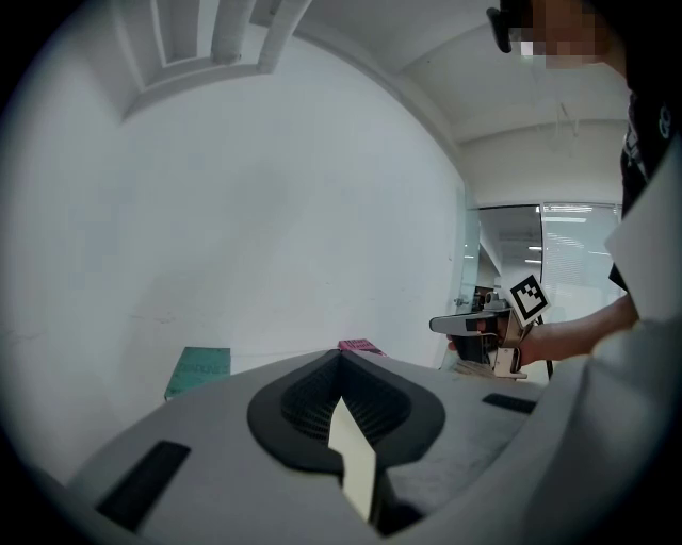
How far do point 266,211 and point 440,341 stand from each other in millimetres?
1950

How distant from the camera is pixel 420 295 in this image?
1.148 metres

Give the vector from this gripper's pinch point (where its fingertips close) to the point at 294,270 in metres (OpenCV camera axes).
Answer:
(-0.193, -0.058, 0.512)

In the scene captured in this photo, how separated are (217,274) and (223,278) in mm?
23

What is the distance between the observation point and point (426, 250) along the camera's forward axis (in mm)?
1146

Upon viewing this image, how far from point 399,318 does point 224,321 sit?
98.1cm

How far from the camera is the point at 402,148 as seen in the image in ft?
2.981

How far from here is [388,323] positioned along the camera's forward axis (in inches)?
38.15

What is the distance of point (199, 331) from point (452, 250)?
196.1 centimetres

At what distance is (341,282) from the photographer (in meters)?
0.750

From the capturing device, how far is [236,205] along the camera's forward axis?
477 millimetres

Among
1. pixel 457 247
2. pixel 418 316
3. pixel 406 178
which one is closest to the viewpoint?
pixel 406 178

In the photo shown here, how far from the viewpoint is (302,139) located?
56.0cm

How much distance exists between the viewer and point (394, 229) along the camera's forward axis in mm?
915

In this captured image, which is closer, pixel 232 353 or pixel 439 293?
pixel 232 353

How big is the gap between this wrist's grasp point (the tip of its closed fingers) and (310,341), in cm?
65.4

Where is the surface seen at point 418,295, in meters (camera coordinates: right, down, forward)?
(0.576, 0.176, 1.134)

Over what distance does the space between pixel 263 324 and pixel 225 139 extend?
2.340 feet

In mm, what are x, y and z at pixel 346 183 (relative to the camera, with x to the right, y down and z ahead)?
(25, -420, 705)

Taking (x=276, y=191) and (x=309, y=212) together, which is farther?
(x=309, y=212)

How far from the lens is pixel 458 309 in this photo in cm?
146.4

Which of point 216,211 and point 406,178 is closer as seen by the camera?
point 216,211

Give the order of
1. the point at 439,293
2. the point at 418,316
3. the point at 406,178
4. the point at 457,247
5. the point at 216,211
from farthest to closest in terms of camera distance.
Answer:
the point at 457,247, the point at 439,293, the point at 418,316, the point at 406,178, the point at 216,211

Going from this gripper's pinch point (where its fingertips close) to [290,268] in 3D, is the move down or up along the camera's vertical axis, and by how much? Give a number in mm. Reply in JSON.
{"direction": "up", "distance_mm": 66}

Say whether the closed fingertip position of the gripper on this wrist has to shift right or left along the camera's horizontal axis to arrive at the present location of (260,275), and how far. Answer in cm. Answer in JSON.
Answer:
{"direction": "left", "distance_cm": 30.5}

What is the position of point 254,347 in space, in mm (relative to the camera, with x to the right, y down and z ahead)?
(-345, 299, 556)

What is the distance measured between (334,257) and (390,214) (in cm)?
44.9
